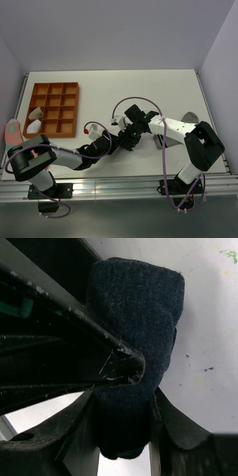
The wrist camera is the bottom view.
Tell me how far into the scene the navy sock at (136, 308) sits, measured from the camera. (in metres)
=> Looks like 0.103 metres.
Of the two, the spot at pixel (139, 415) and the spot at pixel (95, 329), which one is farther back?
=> The spot at pixel (139, 415) is further.
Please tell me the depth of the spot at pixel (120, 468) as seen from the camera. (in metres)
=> It's about 0.227 metres away.
